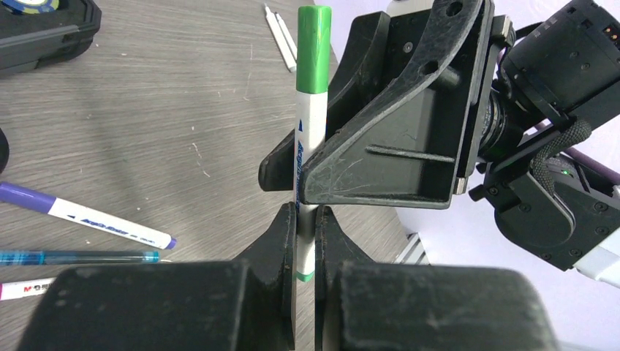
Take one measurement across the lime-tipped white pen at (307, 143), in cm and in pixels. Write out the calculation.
Actual span ≈ 1.1 cm
Opposite edges: (294, 143), (321, 143)
Apparent span = 321 - 294 = 27 px
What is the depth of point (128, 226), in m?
0.25
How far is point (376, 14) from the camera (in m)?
0.17
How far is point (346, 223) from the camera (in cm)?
48.9
